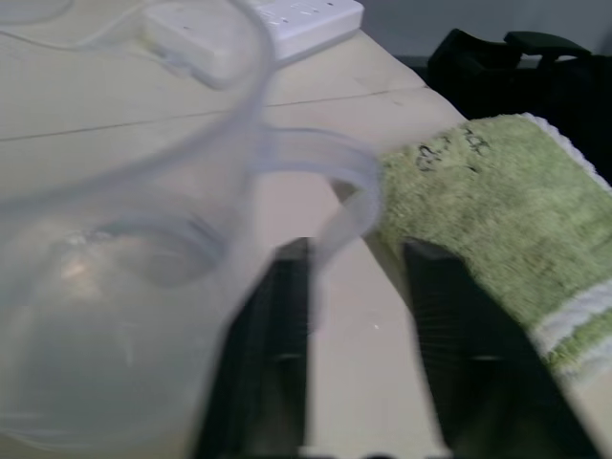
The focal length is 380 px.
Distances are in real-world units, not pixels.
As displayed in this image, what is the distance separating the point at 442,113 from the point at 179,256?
0.759 ft

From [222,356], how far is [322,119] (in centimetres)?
21.1

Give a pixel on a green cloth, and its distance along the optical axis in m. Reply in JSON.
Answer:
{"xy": [497, 210], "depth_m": 0.174}

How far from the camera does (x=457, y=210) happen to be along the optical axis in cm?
17.3

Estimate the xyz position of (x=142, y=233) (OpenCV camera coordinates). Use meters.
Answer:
(-0.075, 0.003, 0.178)

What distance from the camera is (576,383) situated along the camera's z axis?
156mm

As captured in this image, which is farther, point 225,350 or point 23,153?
point 23,153

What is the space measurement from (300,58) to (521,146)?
0.601 ft

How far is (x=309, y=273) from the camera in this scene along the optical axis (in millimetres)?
83

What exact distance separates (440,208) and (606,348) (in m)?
0.081

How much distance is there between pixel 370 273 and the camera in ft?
0.579

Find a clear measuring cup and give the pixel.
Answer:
[124,287]

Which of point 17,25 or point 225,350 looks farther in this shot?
point 17,25

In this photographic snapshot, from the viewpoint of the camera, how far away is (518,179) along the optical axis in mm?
187

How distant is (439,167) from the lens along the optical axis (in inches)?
7.52

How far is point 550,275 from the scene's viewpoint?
0.500ft

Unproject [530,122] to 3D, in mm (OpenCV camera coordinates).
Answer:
(130, -59, 212)

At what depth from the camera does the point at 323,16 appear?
0.319 m

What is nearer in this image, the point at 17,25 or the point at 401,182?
the point at 401,182
